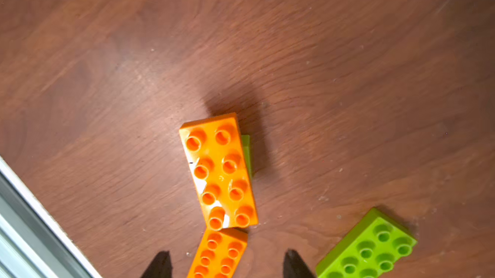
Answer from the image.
Prompt: Any idea how wide the orange block located at 210,137 is? Reply in plain English.
Response: Probably around 32 mm.

Prompt: So which is further, the orange block located at 210,137 or the lime-green brick located at 378,242? Reply in plain English.
Response: The lime-green brick is the farther one.

Prompt: The orange block located at 210,137 — real length? Reply in plain English.
Response: It's about 62 mm long.

